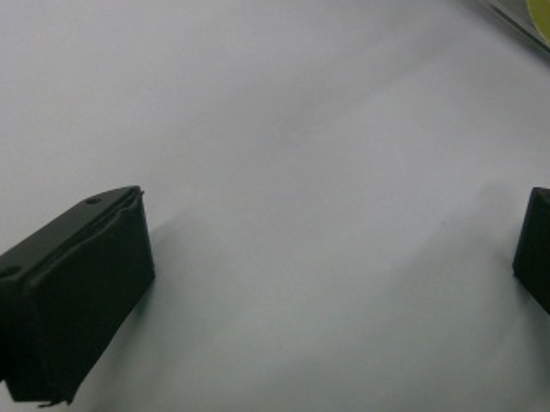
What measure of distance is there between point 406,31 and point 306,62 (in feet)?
0.124

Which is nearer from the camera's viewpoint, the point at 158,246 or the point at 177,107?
the point at 158,246

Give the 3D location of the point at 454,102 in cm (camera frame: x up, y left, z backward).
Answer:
(3.4, -5.8, -11.5)

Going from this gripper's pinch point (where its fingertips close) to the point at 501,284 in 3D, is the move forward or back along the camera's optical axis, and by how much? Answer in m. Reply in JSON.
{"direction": "back", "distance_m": 0.023}

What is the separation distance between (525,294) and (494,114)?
0.059 meters

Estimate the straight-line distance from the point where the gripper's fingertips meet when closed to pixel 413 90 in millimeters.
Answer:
52

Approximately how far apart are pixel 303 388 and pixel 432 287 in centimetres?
4.2

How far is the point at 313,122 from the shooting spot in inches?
4.58

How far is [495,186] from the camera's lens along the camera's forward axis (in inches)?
4.07

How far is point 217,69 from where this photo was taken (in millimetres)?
127

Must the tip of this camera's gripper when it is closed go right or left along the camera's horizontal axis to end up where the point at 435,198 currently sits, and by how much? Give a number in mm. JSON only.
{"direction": "right", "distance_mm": 26}

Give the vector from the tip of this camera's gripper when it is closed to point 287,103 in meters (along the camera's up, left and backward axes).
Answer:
(0.040, 0.016, -0.008)

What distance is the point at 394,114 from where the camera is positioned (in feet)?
0.378

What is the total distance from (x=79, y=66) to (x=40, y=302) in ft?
0.333

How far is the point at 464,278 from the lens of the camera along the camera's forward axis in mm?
95

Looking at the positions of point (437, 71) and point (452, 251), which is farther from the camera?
point (437, 71)

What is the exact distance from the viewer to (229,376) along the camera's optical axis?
92 millimetres

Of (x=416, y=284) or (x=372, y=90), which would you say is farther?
(x=372, y=90)

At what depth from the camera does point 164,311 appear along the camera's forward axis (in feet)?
0.299

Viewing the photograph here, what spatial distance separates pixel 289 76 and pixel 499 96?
6.9cm

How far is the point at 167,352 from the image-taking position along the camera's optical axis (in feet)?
0.310

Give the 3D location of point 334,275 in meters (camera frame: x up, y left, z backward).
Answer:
(-0.019, -0.016, -0.098)

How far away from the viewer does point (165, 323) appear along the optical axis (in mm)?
91

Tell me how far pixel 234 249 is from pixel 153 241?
0.021 m

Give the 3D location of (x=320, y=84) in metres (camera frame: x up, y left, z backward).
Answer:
(0.040, -0.015, -0.121)
